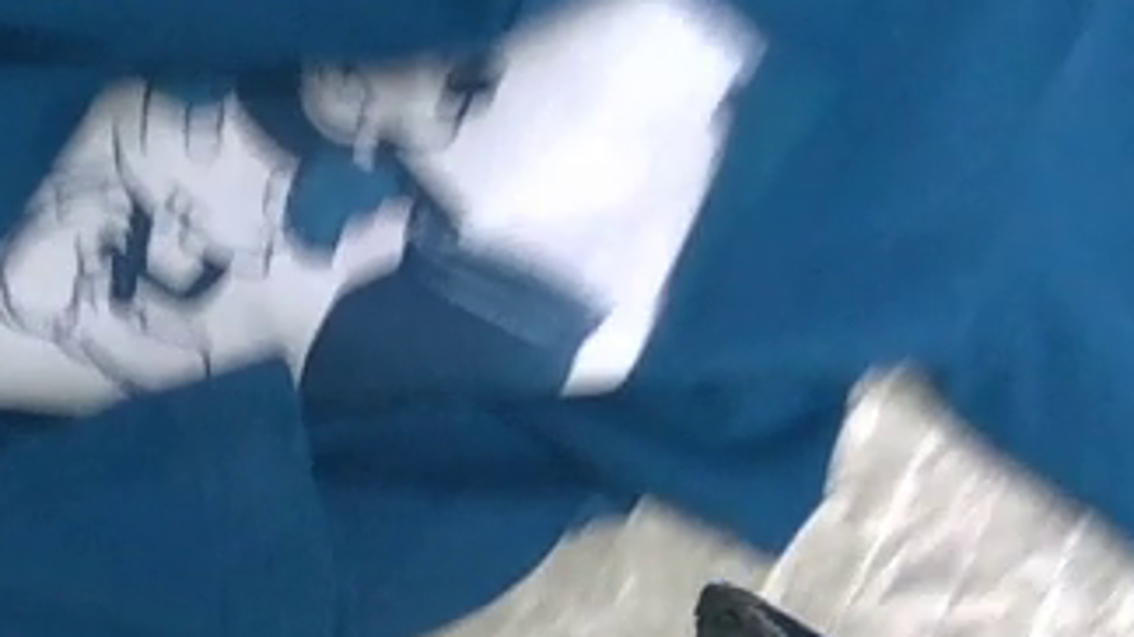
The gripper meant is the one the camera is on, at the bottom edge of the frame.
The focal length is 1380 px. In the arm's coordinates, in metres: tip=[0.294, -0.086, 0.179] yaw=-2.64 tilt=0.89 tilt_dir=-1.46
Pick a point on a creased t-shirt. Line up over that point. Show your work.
Creased t-shirt: at (253, 120)
Going straight down, the gripper lands at: (66, 484)
Gap right in the picture ≈ 0.041 m
Gap up in the picture ≈ 0.075 m
Picture right, in the arm's axes = (cos(yaw), sin(yaw)) = (cos(-2.64), sin(-2.64)) = (-0.877, -0.481)
Picture up, in the arm's axes = (-sin(yaw), cos(yaw)) = (0.481, -0.877)
Move = gap right × picture right + gap up × picture up = 0.041 × (-0.877, -0.481) + 0.075 × (0.481, -0.877) = (0.000, -0.085) m
Goal = tip + move = (0.294, -0.086) + (0.000, -0.085) = (0.294, -0.171) m
Length of the move = √(0.000² + (-0.085)²) = 0.085 m
Lined up already (within 0.02 m)? 0.085 ≥ 0.02, so no
